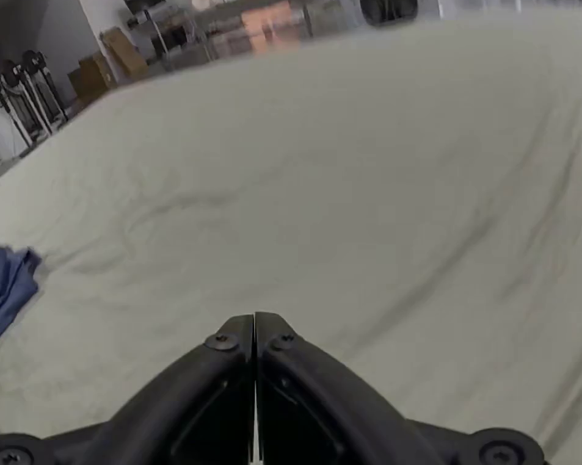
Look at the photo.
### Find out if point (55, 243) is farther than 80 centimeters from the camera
no

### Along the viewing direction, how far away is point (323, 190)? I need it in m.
about 0.416 meters

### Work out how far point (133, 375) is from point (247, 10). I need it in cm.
about 215.8 centimeters

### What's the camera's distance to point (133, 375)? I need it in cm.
about 28.9 centimeters

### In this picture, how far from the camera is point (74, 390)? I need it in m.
about 0.284 meters

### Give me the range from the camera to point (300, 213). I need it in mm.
about 398 millimeters

